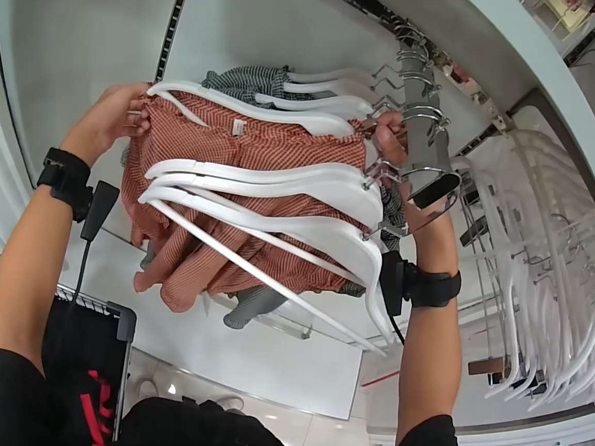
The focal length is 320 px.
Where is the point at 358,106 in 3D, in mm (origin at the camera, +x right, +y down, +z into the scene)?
(78, -142, 368)

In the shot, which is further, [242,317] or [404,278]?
[242,317]

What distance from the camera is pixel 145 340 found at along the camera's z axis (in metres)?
1.046

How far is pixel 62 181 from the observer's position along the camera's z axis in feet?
0.819

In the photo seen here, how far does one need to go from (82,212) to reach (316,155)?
0.266 metres

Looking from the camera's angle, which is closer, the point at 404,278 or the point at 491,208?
the point at 404,278

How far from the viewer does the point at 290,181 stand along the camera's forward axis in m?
0.305

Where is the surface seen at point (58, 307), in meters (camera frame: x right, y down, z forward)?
(-0.515, 0.190, 0.531)

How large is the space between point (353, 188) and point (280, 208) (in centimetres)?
14.9

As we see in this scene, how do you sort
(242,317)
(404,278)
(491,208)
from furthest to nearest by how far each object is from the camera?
(242,317), (491,208), (404,278)

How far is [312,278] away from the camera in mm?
496

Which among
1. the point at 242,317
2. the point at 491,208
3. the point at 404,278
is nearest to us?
the point at 404,278

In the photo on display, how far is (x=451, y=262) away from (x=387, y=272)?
7.4 cm

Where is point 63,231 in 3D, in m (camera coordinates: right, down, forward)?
(-0.232, 0.009, 0.254)

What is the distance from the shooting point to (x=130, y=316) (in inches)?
20.39

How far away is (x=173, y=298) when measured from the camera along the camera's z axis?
0.622 metres

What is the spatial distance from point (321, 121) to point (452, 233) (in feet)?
0.585

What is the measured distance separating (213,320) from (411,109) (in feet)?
3.667

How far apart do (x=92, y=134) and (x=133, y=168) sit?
0.461 ft

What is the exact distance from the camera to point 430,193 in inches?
7.58

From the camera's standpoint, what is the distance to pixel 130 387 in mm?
1048

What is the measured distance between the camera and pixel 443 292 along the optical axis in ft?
0.981
